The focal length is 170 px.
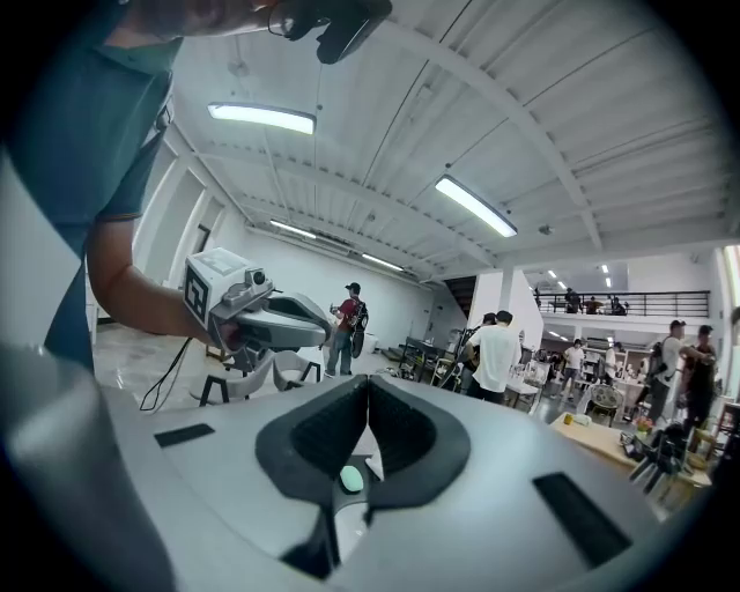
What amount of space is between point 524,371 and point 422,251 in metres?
3.154

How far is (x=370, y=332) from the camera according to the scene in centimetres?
507.3

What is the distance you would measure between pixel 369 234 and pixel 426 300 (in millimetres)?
2693

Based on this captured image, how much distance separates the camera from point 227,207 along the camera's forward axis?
3.071 m

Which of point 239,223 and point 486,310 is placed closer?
point 486,310

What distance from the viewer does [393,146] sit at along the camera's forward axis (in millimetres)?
1448

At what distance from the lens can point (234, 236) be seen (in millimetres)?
3753

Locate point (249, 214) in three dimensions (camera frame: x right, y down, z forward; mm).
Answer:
(-3302, -2066, 3819)

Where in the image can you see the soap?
[350, 476]

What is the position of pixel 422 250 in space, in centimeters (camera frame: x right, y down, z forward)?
(116.6, -96.6, 388.8)

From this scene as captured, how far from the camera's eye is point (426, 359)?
11.595ft

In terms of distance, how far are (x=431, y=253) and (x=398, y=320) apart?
7.372 feet

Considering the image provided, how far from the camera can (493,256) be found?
115.30 inches

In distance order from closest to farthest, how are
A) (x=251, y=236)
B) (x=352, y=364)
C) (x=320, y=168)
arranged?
1. (x=320, y=168)
2. (x=352, y=364)
3. (x=251, y=236)

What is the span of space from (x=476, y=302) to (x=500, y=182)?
2587mm

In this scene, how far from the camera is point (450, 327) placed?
4.551 m

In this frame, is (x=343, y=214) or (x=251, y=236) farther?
(x=251, y=236)

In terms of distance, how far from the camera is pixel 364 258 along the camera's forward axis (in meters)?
4.877
